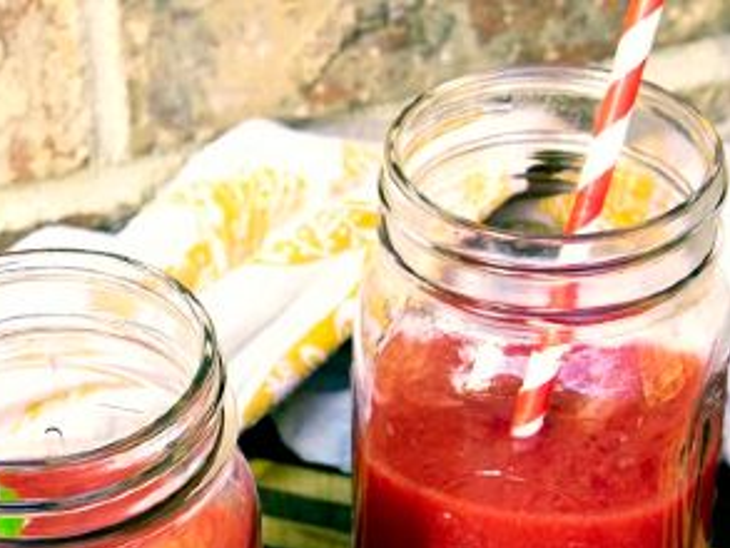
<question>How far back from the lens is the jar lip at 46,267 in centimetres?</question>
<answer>60.6 centimeters</answer>
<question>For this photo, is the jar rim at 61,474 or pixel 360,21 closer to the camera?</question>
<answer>the jar rim at 61,474</answer>
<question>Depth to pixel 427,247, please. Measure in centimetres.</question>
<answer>60.4 centimeters</answer>
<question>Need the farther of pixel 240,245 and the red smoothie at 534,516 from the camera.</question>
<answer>pixel 240,245</answer>
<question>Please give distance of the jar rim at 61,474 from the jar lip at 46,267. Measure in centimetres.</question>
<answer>7.5 centimeters</answer>
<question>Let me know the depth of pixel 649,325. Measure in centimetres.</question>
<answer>60.4 centimeters</answer>
